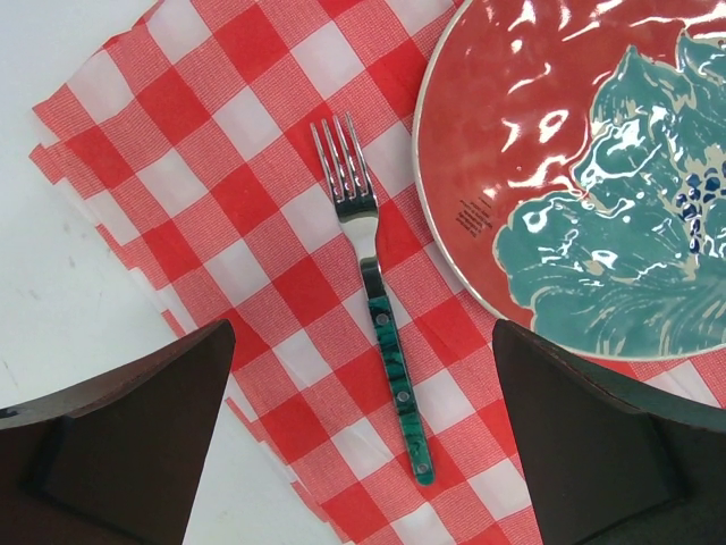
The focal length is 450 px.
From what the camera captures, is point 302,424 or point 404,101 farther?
point 302,424

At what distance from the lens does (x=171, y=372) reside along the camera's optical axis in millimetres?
105

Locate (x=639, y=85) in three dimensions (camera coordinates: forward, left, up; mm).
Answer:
(219, -136, 96)

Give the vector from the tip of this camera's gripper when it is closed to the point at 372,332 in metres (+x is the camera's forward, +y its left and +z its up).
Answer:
(0.106, -0.006, -0.013)

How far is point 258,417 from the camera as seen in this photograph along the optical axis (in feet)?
0.882

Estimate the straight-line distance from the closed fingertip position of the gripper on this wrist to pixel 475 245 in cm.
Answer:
10.4

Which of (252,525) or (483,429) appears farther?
(252,525)

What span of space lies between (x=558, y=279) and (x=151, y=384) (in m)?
0.200

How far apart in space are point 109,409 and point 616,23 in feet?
0.865

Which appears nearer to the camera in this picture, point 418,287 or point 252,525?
point 418,287

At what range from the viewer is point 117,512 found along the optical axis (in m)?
0.082

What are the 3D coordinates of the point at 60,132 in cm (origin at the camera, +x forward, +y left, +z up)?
(24.4, 16.9, 8.2)

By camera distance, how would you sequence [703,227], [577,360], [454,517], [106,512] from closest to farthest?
1. [106,512]
2. [577,360]
3. [703,227]
4. [454,517]

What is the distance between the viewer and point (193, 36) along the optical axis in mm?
242

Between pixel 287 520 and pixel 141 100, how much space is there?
0.266 meters

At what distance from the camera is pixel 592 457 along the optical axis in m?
0.085

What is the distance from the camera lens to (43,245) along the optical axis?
0.922ft

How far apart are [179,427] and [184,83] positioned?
208 mm

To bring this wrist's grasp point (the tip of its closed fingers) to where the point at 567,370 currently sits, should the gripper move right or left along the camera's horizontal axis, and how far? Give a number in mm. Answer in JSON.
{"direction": "right", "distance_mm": 46}

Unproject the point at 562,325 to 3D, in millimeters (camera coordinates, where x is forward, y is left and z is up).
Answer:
(224, -99, -23)

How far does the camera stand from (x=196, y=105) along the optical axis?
9.79 inches

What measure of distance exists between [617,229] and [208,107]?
0.756 feet

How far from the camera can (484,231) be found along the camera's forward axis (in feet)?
0.754

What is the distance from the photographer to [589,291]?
228 mm

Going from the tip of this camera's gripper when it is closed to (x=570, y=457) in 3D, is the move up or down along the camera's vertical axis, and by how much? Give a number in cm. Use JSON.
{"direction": "down", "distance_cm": 2.1}

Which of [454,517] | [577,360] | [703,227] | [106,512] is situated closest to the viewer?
[106,512]

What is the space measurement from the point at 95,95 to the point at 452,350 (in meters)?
0.245
